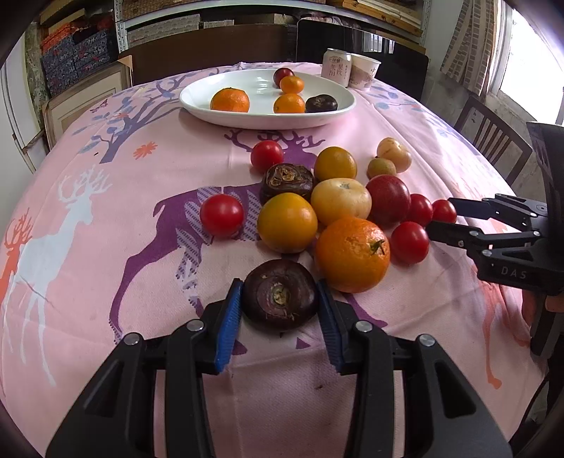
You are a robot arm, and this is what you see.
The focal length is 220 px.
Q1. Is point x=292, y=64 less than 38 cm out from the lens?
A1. no

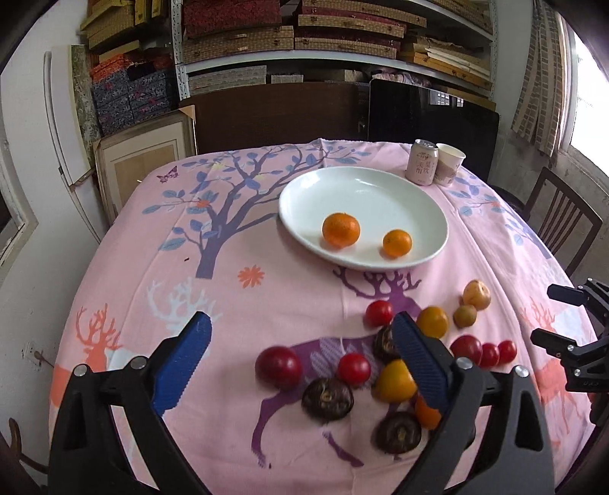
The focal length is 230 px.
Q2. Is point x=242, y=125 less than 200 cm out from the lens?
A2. yes

